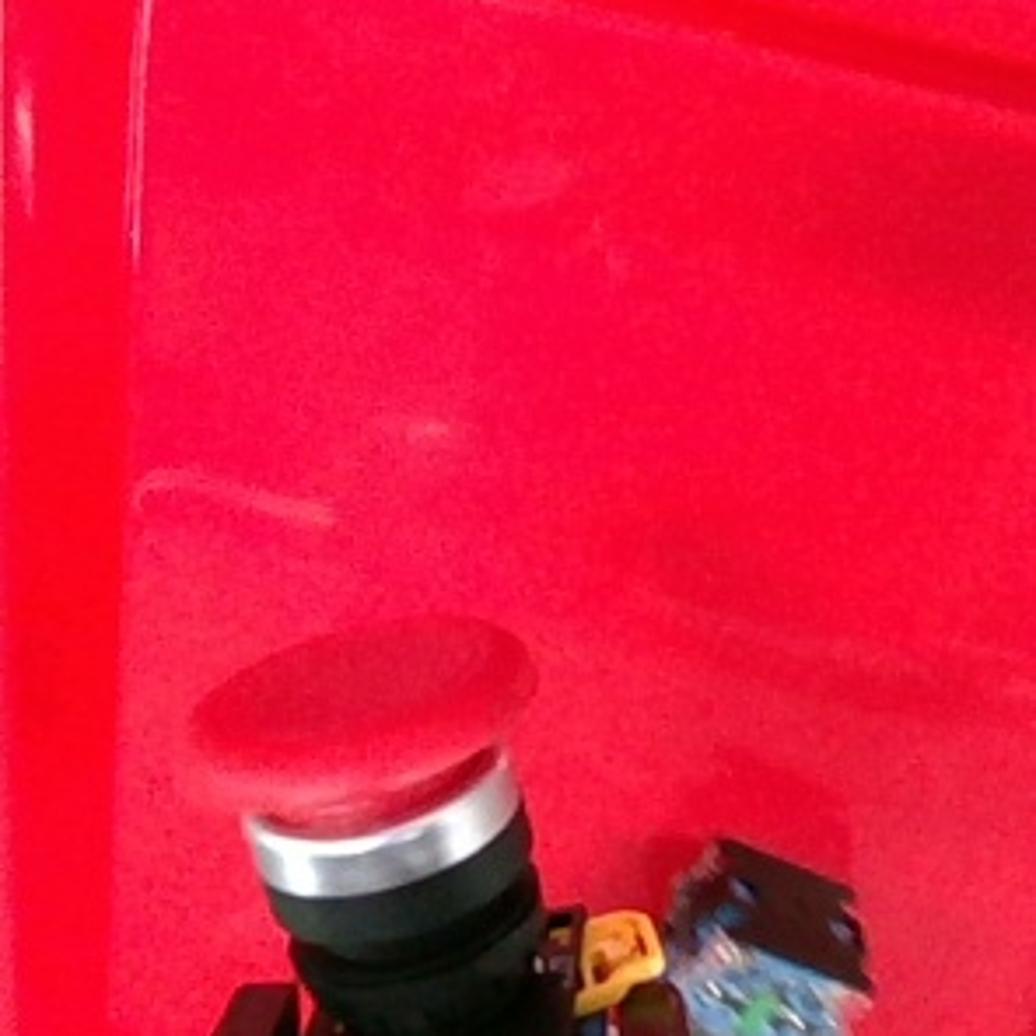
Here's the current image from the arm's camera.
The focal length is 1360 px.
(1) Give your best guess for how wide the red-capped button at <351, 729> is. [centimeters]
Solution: 3.6
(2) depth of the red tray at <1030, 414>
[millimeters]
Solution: 224
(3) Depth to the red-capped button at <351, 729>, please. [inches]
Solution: 5.4
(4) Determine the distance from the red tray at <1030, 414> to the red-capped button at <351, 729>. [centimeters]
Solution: 14.0
